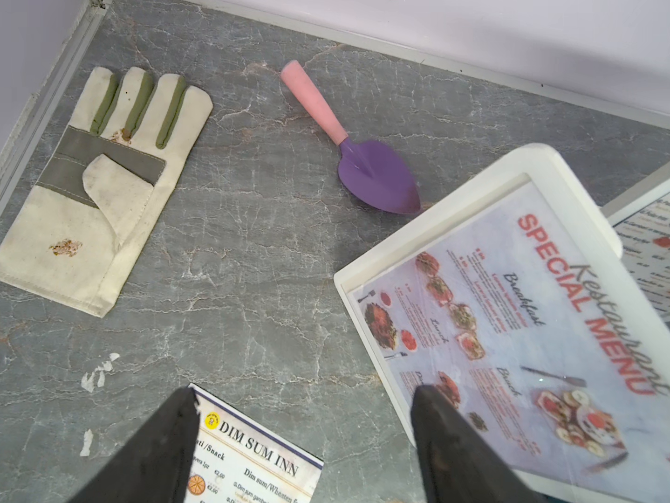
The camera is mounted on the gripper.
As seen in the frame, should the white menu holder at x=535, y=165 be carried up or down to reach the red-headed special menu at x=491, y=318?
down
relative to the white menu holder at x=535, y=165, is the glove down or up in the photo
down
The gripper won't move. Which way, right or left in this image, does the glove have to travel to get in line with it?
right
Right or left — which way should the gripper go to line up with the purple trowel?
right
